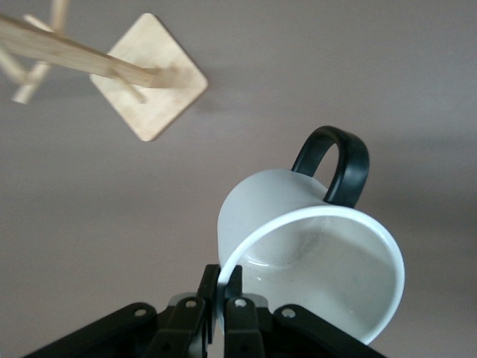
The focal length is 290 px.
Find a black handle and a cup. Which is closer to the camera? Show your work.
Black handle: at (350, 177), depth ≈ 13.3 cm
Cup: at (308, 251), depth ≈ 21.3 cm
Depths: 13.3 < 21.3
Answer: black handle
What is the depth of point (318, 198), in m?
0.143
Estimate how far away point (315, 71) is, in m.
0.466
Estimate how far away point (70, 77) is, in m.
0.530
